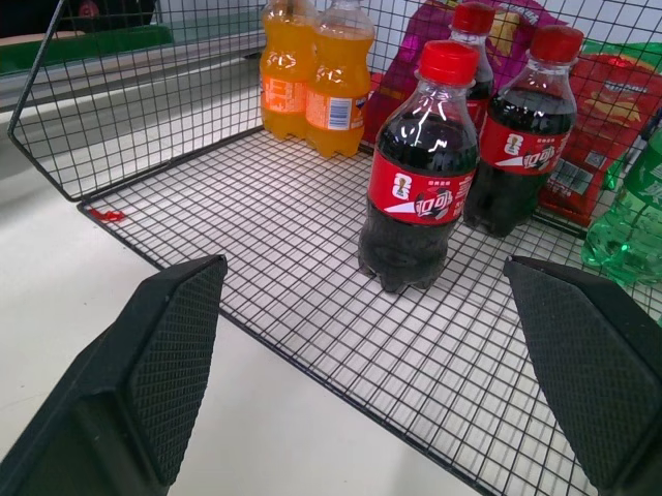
Query: So how far away from us is the surface at (109, 287) in this picture?
Result: Around 261 mm.
Query: Depth-wise, the cola bottle seen at (420, 195) or the surface at (138, 164): which comes first?
Result: The cola bottle seen at (420, 195) is in front.
Query: Is the surface at (620, 365) less than 30 mm away from where the picture was taken? True or false?
Result: False
Query: Is the surface at (119, 229) nearer the camera than the surface at (374, 472) is? True or false?
Result: False
Query: Find which of the surface at (529, 124) and the surface at (494, 43) lies farther from the camera.
Result: The surface at (494, 43), it's more distant.
